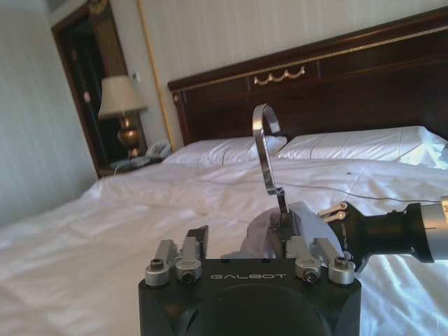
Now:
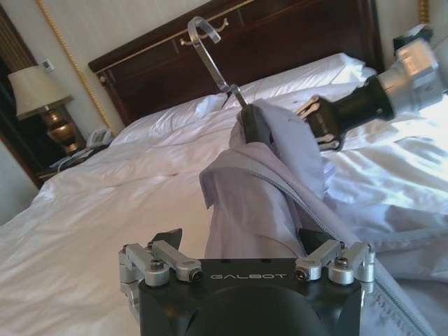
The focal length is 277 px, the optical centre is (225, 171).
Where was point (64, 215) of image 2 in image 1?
[96, 222]
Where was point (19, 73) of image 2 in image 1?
[110, 80]
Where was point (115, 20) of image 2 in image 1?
[200, 49]
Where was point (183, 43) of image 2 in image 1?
[256, 81]
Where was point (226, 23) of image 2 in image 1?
[303, 71]
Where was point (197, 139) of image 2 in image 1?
[237, 184]
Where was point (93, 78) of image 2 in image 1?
[168, 96]
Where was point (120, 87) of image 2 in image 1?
[189, 109]
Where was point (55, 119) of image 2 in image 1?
[127, 124]
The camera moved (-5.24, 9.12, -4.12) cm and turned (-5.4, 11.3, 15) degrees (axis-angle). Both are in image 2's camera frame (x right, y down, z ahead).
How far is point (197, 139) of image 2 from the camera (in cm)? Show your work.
Same point in image 1: (237, 184)
Lens distortion: small
With the camera's turn undone = (237, 184) rotated by (5.4, -11.3, -15) degrees = (182, 162)
Disparity in y = 162 - 139 = 23 px
Pixels from centre = 162 - 171 = -9 px
Depth = (focal length * move down - pixels from centre * move ahead) / disparity = (277 * 9.12 - (-9) * (-4.12)) / 23 = (2526.24 - 37.08) / 23 = 2489.16 / 23 = 108.2 cm
